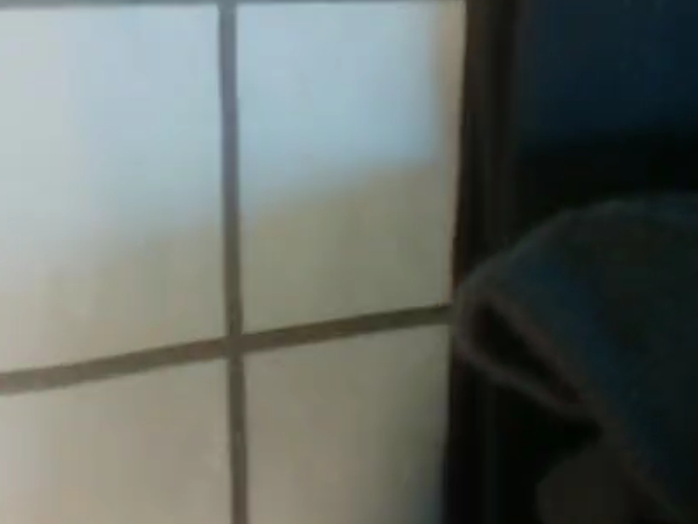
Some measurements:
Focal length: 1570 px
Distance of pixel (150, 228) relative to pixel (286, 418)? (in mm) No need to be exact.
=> 27 mm
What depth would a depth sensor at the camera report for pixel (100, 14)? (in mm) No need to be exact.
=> 154 mm
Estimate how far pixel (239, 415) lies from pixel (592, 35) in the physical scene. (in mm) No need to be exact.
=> 58 mm
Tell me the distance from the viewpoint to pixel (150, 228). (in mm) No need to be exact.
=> 160 mm
